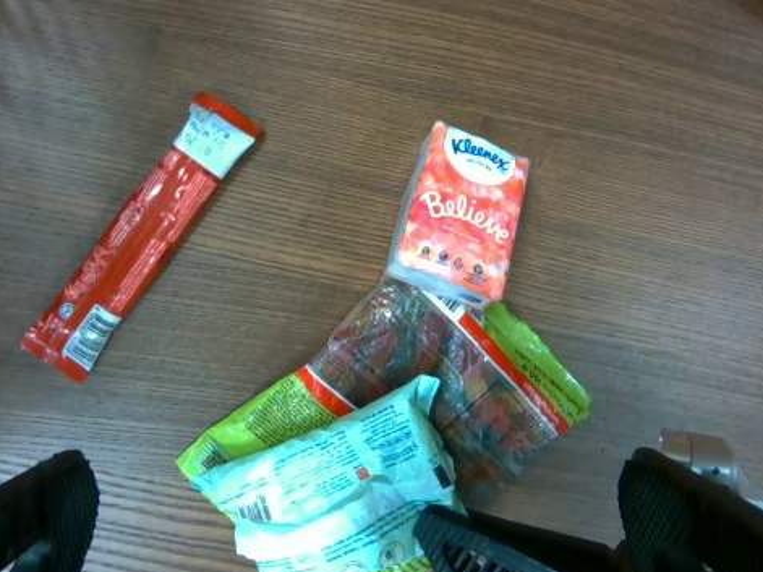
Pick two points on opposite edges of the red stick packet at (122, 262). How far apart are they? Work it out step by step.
Real size ≈ 15.3 cm
Opposite edges: (50, 363), (233, 107)
Size in pixels = sqrt((233 - 50)^2 + (363 - 107)^2) = 315 px
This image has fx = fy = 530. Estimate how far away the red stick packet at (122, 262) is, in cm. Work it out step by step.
Depth = focal length * real size / size in pixels = 530 * 15.3 / 315 = 25.7 cm
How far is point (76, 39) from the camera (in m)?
0.24
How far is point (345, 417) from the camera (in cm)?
24.6
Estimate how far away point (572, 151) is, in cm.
27.9
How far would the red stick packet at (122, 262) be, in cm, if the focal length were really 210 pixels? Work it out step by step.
Depth = focal length * real size / size in pixels = 210 * 15.3 / 315 = 10.2 cm
